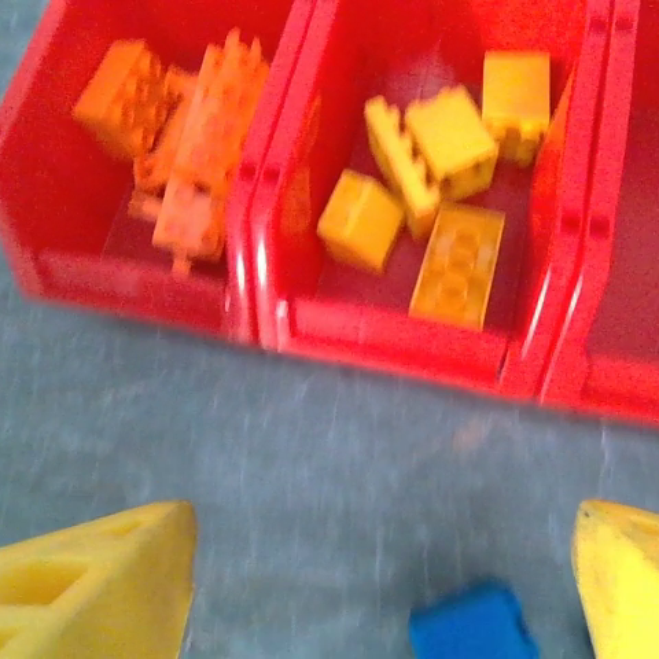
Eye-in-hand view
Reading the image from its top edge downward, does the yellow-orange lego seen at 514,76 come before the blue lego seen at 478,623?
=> yes
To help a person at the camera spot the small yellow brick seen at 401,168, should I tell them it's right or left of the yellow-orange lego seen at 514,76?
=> left
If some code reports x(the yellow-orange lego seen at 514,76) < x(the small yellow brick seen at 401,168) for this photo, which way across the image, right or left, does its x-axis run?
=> left
